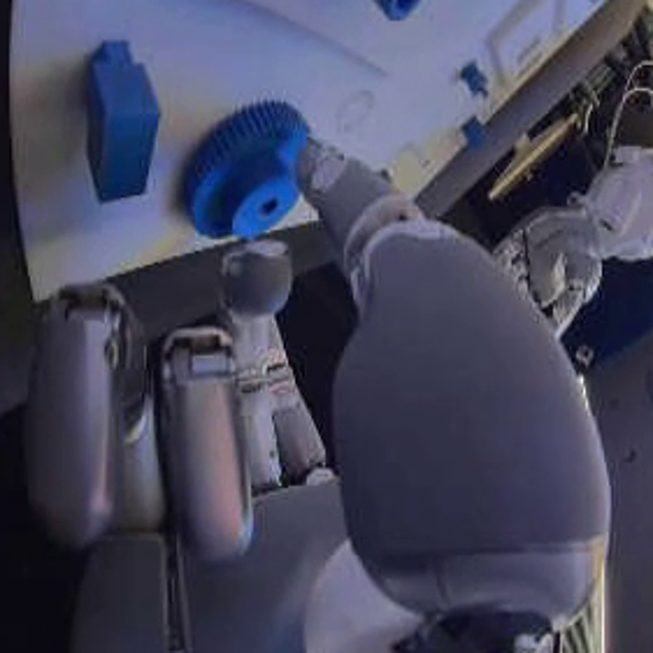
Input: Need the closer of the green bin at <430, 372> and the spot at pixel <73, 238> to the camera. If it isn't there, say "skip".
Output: skip
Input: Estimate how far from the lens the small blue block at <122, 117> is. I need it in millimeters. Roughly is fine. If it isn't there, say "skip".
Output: 48 mm
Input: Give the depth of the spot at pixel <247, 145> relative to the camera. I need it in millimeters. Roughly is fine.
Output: 101 mm
